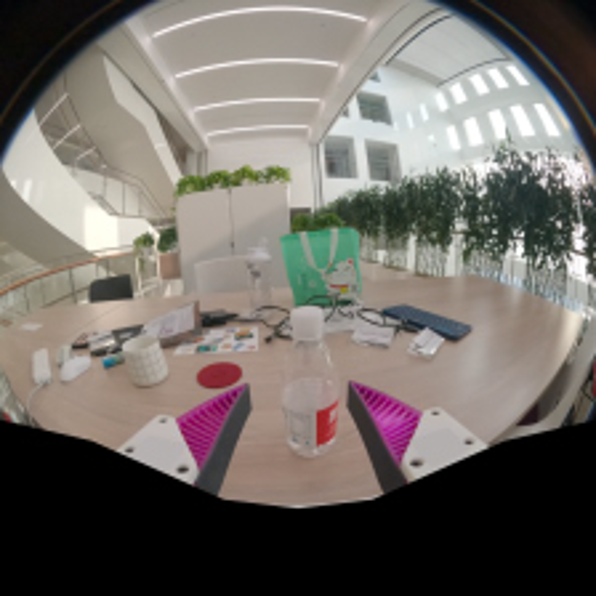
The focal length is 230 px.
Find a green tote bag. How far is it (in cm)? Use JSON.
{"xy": [323, 262], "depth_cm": 73.5}
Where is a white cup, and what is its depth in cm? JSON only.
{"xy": [150, 363], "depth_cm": 33.8}
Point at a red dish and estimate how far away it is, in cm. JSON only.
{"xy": [219, 376], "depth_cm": 39.1}
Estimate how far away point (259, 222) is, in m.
2.85
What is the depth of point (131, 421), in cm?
24.0
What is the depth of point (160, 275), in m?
2.95
